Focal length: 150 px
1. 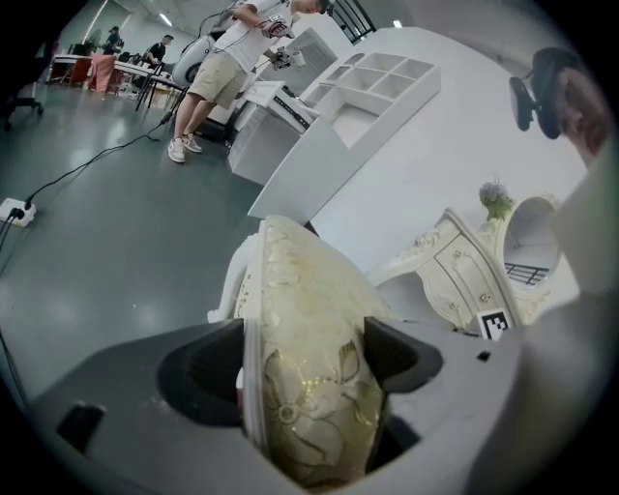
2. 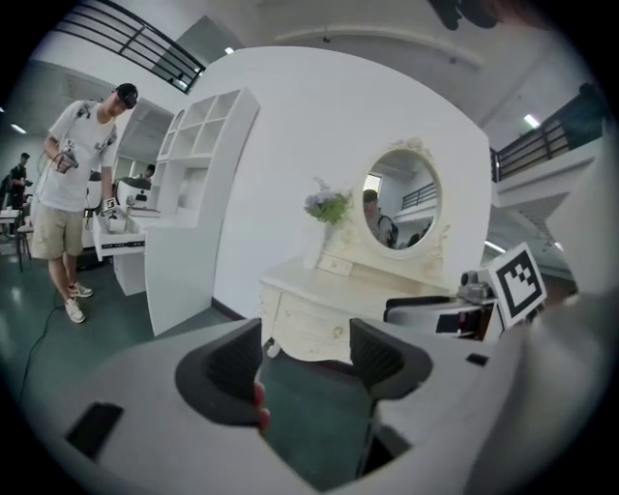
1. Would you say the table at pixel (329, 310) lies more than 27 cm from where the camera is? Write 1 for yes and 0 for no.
1
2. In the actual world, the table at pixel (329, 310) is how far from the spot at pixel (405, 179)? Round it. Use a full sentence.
The straight-line distance between the table at pixel (329, 310) and the spot at pixel (405, 179) is 82 cm.
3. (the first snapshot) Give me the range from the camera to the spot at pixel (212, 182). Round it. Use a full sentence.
The camera is separated from the spot at pixel (212, 182) by 91 cm.
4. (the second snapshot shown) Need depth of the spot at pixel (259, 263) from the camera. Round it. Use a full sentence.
Seen from the camera, the spot at pixel (259, 263) lies at a depth of 103 cm.
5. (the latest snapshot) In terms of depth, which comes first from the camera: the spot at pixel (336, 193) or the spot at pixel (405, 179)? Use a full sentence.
Weighing the spot at pixel (336, 193) against the spot at pixel (405, 179) for camera distance, the nearer is the spot at pixel (336, 193).
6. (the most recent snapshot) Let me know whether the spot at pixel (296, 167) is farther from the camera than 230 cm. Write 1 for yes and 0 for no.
0
